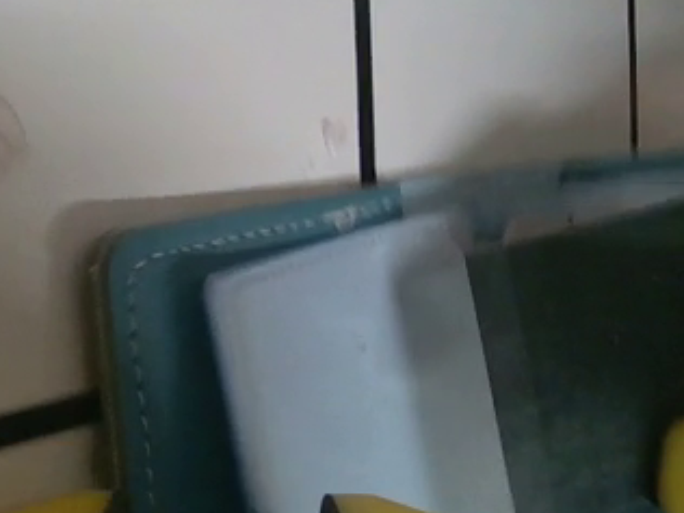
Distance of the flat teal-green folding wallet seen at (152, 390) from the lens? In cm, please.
9.6
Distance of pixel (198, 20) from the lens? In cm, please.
10.5
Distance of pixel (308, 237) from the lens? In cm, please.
11.6
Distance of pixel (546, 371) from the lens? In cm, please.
13.9
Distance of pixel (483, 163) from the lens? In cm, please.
15.8
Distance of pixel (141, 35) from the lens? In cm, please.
9.8
